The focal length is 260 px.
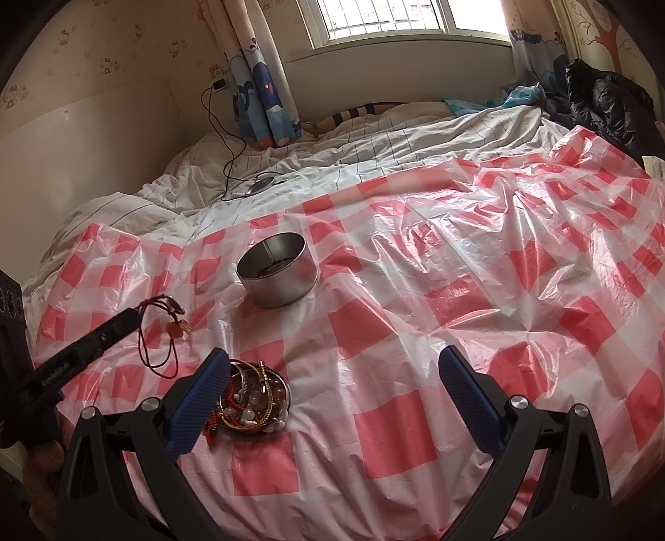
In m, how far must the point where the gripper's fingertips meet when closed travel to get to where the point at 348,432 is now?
0.08

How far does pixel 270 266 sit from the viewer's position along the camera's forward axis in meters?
0.37

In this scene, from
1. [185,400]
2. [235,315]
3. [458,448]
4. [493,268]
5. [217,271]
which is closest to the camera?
[185,400]

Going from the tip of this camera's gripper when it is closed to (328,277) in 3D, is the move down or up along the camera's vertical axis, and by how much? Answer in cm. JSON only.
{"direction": "up", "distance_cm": 3.8}

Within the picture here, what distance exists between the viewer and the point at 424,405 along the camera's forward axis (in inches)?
6.15

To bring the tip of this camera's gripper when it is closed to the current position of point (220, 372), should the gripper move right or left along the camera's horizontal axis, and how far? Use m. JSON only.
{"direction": "left", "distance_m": 0.050}

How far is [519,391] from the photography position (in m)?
0.14

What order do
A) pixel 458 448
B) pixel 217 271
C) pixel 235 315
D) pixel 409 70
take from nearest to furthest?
pixel 458 448, pixel 235 315, pixel 217 271, pixel 409 70

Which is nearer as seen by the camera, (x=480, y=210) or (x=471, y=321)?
(x=471, y=321)

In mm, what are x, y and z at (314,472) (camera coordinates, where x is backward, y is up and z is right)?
(-146, -139, -14)

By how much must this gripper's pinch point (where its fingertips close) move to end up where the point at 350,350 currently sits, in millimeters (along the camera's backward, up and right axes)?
(-98, -28, 14)

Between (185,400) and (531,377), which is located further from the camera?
(531,377)

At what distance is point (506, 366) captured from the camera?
161mm

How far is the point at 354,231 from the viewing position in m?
0.38

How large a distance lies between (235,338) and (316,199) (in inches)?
12.55

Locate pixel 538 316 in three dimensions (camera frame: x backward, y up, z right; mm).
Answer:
(-188, -36, 199)

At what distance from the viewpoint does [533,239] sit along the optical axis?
0.807ft

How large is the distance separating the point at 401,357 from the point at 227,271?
0.29 m

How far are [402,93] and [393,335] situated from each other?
115.4cm

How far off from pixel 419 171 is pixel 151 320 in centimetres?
55.4

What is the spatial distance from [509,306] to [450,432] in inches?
5.65

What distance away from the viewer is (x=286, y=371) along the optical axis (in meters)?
0.23

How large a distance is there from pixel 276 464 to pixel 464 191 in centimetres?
46.7

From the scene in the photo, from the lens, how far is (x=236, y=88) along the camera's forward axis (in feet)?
2.61

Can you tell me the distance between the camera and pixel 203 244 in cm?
47.4

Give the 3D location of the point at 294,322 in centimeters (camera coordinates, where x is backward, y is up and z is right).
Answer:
(-28.1, -4.8, -4.5)

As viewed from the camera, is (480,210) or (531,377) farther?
(480,210)
